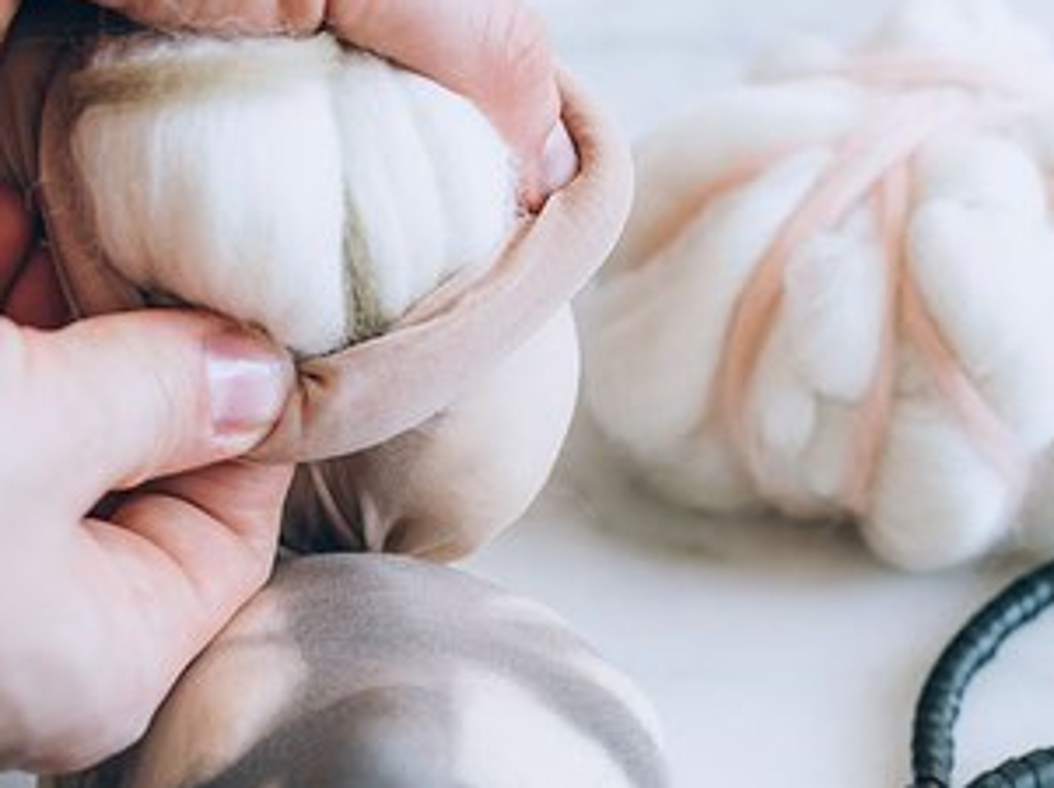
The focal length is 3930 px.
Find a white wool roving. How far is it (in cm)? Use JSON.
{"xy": [281, 180], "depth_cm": 44.4}
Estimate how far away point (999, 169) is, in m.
0.556
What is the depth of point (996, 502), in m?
0.555
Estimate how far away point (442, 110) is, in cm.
46.1
